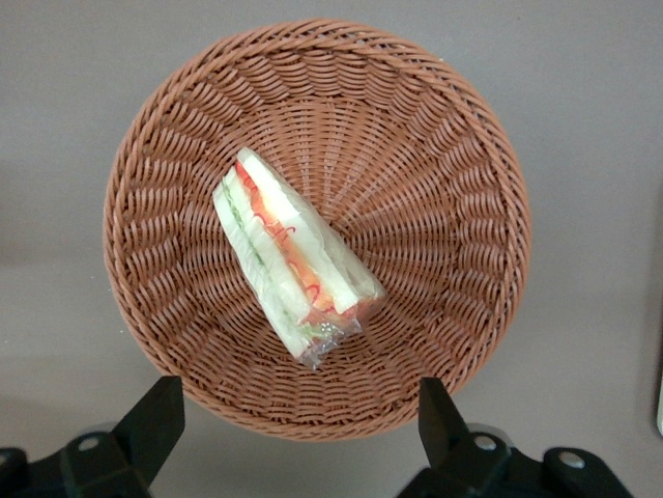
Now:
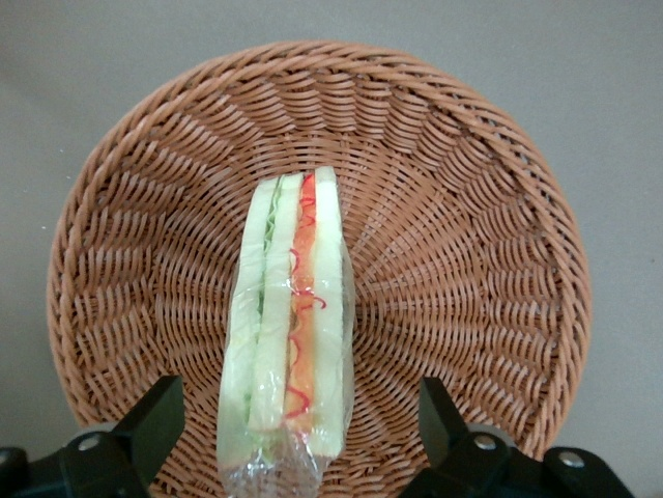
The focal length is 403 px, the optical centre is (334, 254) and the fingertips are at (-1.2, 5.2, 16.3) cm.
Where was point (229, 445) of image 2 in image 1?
[290, 341]
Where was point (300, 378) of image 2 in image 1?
[306, 277]
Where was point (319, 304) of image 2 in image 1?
[291, 231]
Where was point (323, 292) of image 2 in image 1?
[288, 222]
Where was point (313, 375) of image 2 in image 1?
[310, 269]
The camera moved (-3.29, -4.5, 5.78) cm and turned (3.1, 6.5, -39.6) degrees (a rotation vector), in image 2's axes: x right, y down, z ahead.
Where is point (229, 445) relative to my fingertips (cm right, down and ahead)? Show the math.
Same point in image 1: (290, 341)
Lens distortion: small
Without the rotation = (290, 341) rotated by (-3.1, -6.5, 39.6) degrees = (191, 299)
Parallax in y = 299 - 445 = -146 px
Pixels from centre = 299 - 254 = 45 px
Depth = (focal length * move down - pixels from centre * move ahead) / parallax = (403 * (-4.5) - 45 * 5.78) / (-146) = (-1813.5 - 260.1) / (-146) = -2073.6 / (-146) = 14.2 cm
Right of the camera = (x - centre x) * depth / focal length = (229 - 334) * 14.2 / 403 = -3.7 cm
Down from the camera = (y - centre y) * depth / focal length = (445 - 254) * 14.2 / 403 = 6.7 cm
Offset = (right, down, depth) - fingertips = (-3.7, 6.7, 14.2) - (-1.2, 5.2, 16.3) = (-2.5, 1.5, -2.1) cm
Between the fingers? maybe
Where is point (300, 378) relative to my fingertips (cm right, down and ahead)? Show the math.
Same point in image 1: (306, 277)
Lens distortion: small
Without the rotation = (306, 277) rotated by (-3.1, -6.5, 39.6) degrees = (247, 259)
Parallax in y = 259 - 378 = -119 px
Pixels from centre = 259 - 254 = 5 px
Depth = (focal length * move down - pixels from centre * move ahead) / parallax = (403 * (-4.5) - 5 * 5.78) / (-119) = (-1813.5 - 28.9) / (-119) = -1842.4 / (-119) = 15.5 cm
Right of the camera = (x - centre x) * depth / focal length = (300 - 334) * 15.5 / 403 = -1.3 cm
Down from the camera = (y - centre y) * depth / focal length = (378 - 254) * 15.5 / 403 = 4.8 cm
Offset = (right, down, depth) - fingertips = (-1.3, 4.8, 15.5) - (-1.2, 5.2, 16.3) = (-0.1, -0.4, -0.8) cm
Between the fingers? yes
